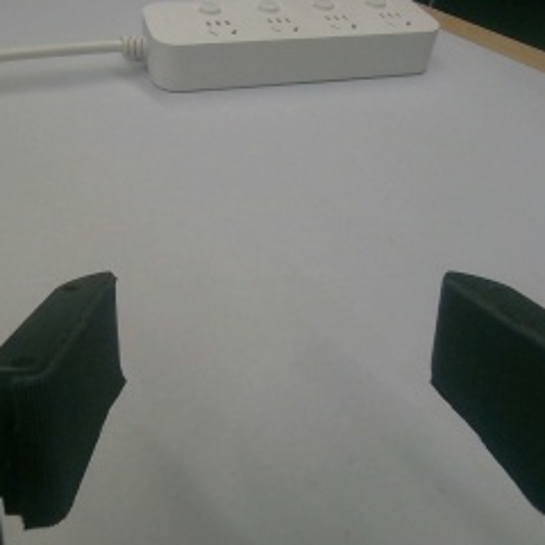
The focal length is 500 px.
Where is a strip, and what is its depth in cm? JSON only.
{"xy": [291, 39], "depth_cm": 31.1}
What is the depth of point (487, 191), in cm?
27.2
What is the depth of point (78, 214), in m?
0.236
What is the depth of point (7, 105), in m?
0.296
